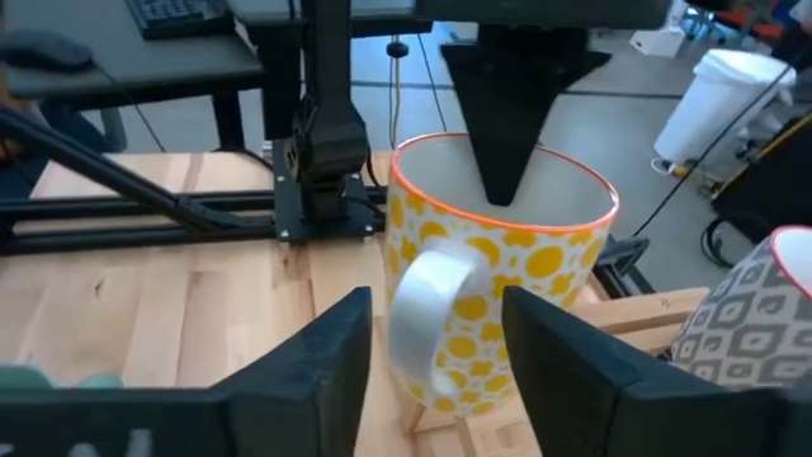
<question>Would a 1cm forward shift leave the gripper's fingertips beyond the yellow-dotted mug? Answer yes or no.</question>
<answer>no</answer>
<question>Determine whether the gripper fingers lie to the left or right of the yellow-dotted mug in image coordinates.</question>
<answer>left</answer>
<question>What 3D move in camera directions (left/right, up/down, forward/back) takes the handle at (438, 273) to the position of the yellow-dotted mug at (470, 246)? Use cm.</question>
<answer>right 1.1cm, then up 0.8cm, then forward 0.6cm</answer>
